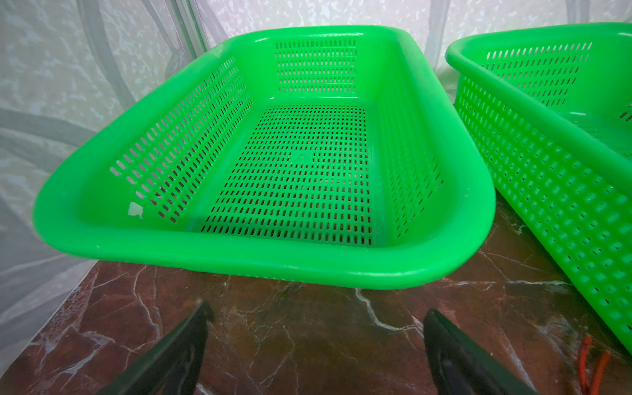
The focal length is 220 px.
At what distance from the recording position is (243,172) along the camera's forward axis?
0.274 m

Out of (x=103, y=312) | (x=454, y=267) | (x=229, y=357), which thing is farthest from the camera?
(x=103, y=312)

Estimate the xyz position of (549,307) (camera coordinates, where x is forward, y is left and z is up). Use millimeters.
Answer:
(161, -171, -75)

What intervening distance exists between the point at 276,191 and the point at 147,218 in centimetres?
11.9

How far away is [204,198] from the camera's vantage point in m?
0.246

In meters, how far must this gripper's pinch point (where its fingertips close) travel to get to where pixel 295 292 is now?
0.091

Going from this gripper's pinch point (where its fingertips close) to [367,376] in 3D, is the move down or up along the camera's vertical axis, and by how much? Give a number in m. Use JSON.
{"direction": "down", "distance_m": 0.058}

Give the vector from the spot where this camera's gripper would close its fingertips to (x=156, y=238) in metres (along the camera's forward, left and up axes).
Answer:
(0.012, 0.075, 0.032)

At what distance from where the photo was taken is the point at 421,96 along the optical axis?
18.3 centimetres

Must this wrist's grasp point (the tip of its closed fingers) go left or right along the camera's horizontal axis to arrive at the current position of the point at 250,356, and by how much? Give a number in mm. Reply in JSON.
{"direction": "left", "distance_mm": 44}

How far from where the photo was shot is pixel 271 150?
0.301 meters

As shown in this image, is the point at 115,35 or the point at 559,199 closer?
the point at 559,199

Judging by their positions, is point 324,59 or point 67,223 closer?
point 67,223

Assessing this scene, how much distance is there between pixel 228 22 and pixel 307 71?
6.01 inches

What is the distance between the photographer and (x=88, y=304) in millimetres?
186

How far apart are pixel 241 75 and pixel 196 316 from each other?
34.6cm

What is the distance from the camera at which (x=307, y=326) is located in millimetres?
165

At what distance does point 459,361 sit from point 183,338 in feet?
0.309

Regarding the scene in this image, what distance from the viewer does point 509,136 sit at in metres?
0.190

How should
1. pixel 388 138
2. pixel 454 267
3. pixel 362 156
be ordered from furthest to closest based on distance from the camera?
pixel 362 156 → pixel 388 138 → pixel 454 267

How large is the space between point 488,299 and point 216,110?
33.5 centimetres

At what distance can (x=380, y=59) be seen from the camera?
0.326m

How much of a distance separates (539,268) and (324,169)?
210 mm

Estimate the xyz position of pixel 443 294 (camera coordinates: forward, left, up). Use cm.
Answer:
(17.2, -10.0, -7.1)

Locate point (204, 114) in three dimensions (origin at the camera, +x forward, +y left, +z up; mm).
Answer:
(267, 133, 92)

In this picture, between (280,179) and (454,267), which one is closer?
(454,267)

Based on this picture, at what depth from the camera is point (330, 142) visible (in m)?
0.306
